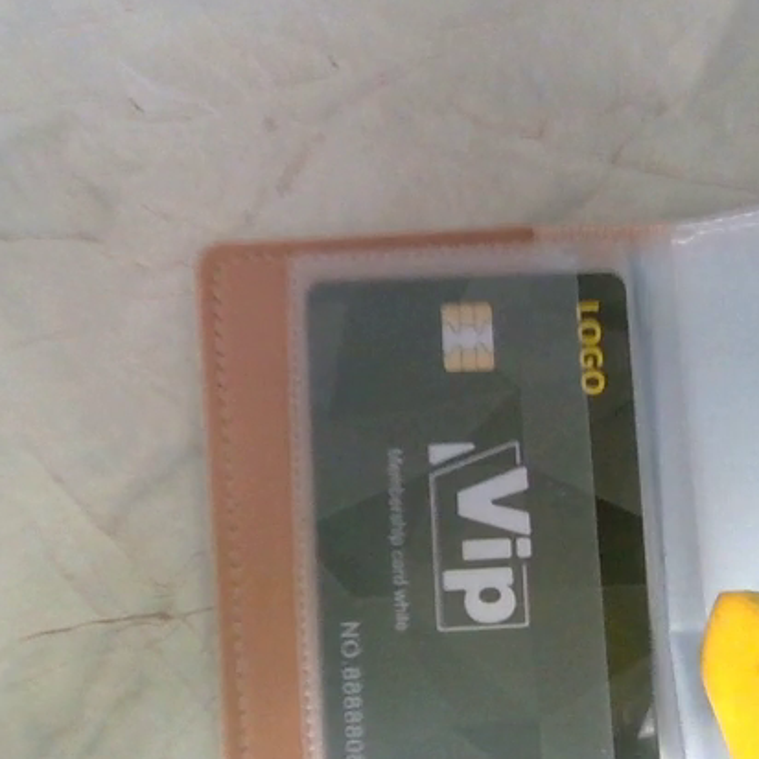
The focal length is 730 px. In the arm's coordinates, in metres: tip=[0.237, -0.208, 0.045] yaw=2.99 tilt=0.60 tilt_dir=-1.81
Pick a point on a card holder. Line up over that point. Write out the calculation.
Card holder: pixel (240, 524)
Going straight down, the gripper lands at: (331, 594)
Error right in the image ≈ -0.015 m
Error up in the image ≈ 0.011 m
Image right, in the arm's axes = (cos(yaw), sin(yaw)) = (cos(2.99), sin(2.99)) = (-0.989, 0.151)
Image up, in the arm's axes = (-sin(yaw), cos(yaw)) = (-0.151, -0.989)
Move = error right × image right + error up × image up = -0.015 × (-0.989, 0.151) + 0.011 × (-0.151, -0.989) = (0.013, -0.013) m
Target = tip + move = (0.237, -0.208) + (0.013, -0.013) = (0.250, -0.221) m
Distance to move = √(0.013² + (-0.013)²) = 0.018 m
Lined up before moving (within 0.02 m)? 0.018 < 0.02, so yes
